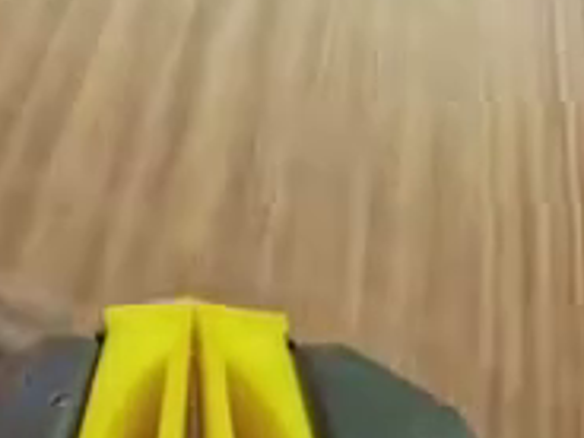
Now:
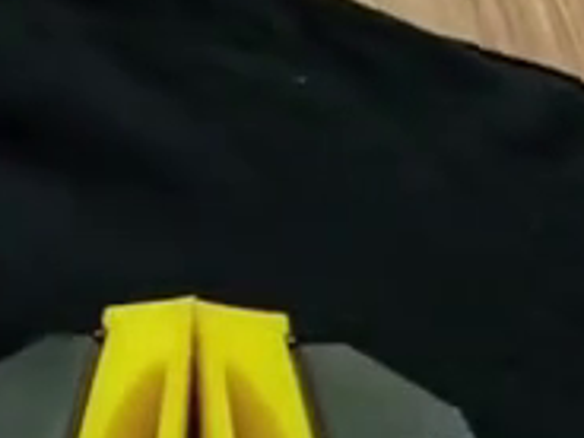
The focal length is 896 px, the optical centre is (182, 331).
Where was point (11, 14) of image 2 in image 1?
out of view
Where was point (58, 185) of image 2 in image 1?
out of view
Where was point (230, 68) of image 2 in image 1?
out of view
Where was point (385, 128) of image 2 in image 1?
out of view
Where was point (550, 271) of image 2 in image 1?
out of view
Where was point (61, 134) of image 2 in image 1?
out of view
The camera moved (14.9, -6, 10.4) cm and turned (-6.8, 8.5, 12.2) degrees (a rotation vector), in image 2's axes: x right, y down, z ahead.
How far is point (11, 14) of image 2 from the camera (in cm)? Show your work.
Match in image 1: out of view, so can't triangulate
Estimated depth: about 19.1 cm
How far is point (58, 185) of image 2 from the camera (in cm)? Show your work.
Match in image 1: out of view, so can't triangulate
Estimated depth: about 18.2 cm
